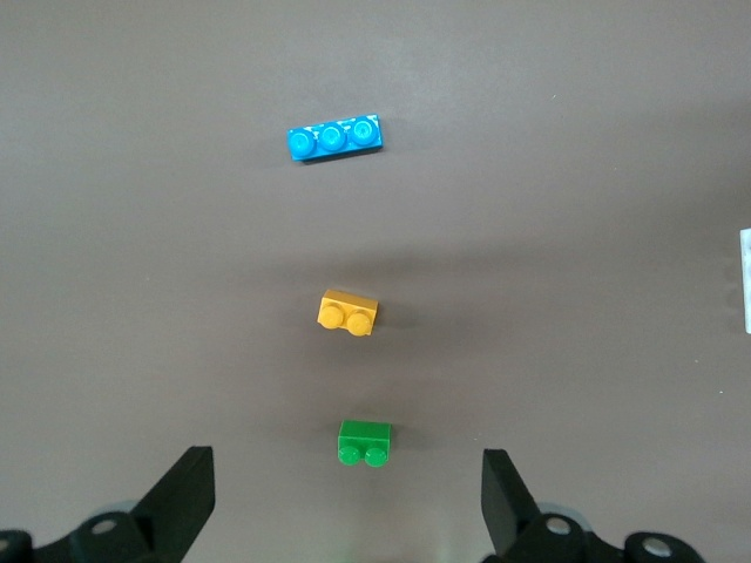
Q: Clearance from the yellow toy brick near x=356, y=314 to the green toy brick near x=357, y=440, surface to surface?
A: Approximately 13.4 cm
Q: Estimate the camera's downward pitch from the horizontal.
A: Approximately 75 deg
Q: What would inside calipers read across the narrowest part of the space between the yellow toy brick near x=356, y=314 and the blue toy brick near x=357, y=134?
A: Approximately 14.6 cm
